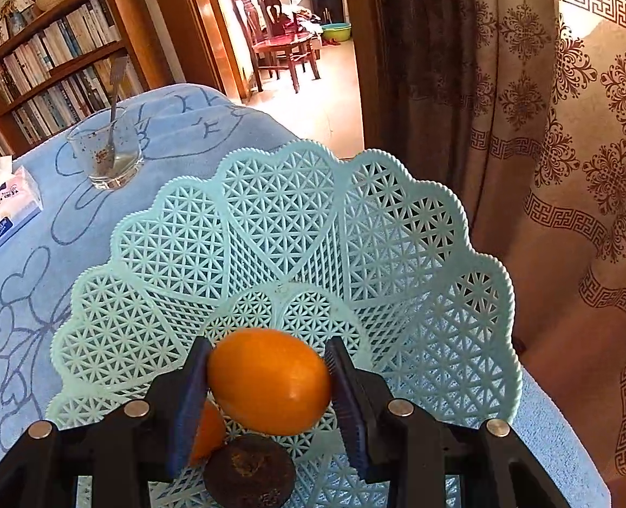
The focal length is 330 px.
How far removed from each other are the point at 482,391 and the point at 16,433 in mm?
278

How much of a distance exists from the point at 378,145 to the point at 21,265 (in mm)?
660

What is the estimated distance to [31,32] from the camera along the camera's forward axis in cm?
70.2

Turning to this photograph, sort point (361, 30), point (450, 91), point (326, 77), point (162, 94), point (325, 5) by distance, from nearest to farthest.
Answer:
point (162, 94) < point (361, 30) < point (450, 91) < point (326, 77) < point (325, 5)

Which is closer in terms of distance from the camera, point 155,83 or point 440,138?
point 440,138

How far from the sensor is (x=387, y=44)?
773mm

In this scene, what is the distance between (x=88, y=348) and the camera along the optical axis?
0.484 ft

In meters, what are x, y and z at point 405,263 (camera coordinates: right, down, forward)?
(0.043, 0.004, 0.152)

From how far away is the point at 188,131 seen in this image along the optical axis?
0.34m

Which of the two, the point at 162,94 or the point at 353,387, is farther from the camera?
the point at 162,94

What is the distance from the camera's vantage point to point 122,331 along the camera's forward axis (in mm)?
165

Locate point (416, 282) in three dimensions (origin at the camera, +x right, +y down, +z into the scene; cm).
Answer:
(4.8, 1.3, 14.7)

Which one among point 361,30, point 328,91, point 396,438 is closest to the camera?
point 396,438

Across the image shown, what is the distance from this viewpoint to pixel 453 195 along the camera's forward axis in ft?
0.41

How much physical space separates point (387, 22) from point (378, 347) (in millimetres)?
891

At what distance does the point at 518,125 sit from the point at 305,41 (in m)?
2.34

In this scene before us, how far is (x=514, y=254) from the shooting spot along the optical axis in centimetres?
60.7

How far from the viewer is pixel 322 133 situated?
1869 millimetres

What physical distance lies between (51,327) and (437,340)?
263 mm

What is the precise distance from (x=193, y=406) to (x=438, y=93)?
970mm

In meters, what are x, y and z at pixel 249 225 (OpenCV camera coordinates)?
(-0.037, -0.017, 0.192)

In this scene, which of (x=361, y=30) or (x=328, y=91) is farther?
(x=328, y=91)

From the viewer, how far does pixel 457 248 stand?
12.6 cm
